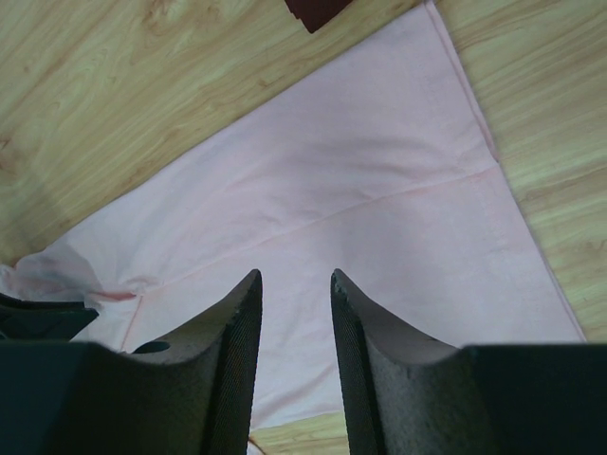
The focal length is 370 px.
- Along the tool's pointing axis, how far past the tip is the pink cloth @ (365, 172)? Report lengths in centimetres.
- about 16.0 cm
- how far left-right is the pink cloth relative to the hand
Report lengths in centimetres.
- right: 5.8 cm
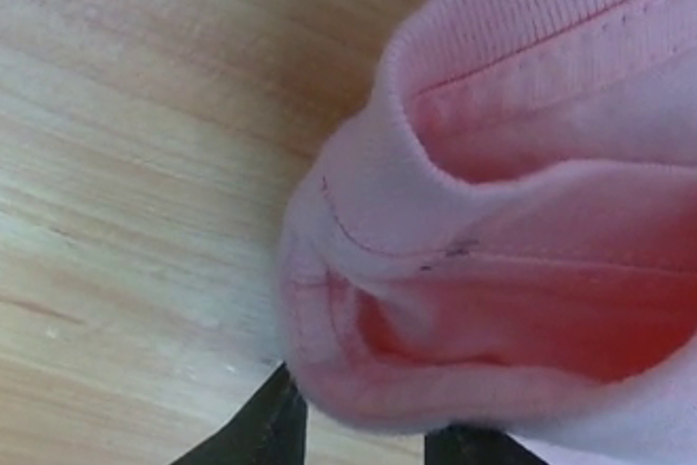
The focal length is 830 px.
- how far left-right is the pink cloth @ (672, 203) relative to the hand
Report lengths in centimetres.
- right: 4.5 cm
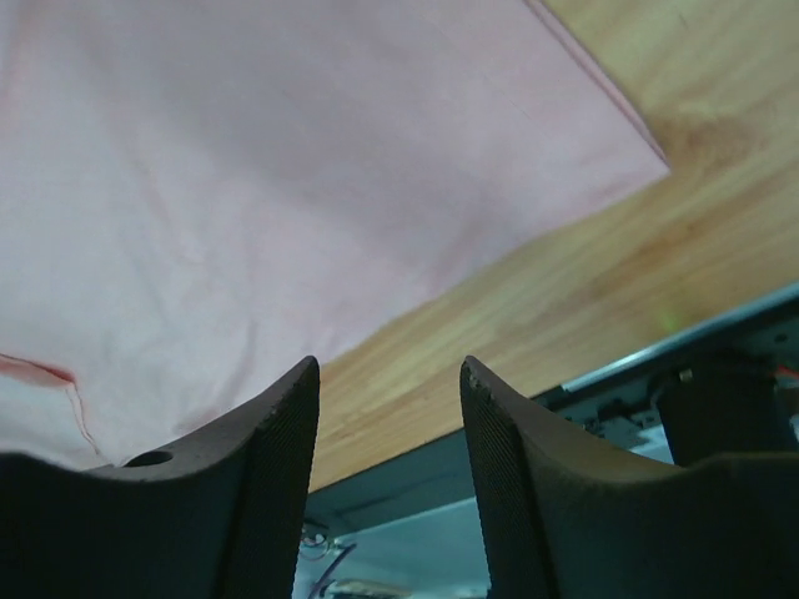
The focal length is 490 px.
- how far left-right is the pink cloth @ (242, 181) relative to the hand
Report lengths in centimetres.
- left: 6.8 cm
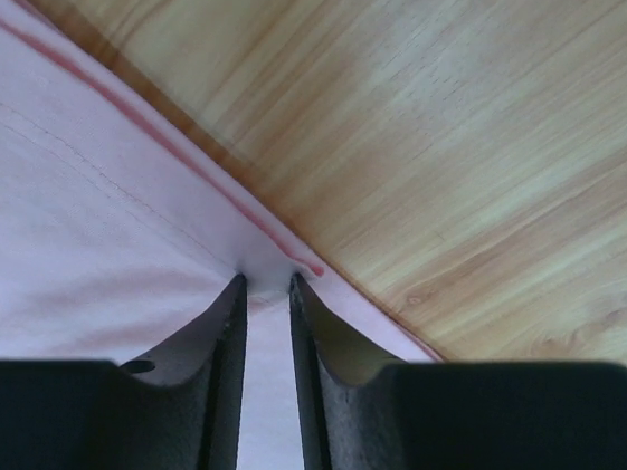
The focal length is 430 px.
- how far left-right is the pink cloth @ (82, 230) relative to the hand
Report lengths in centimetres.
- left: 6.1 cm
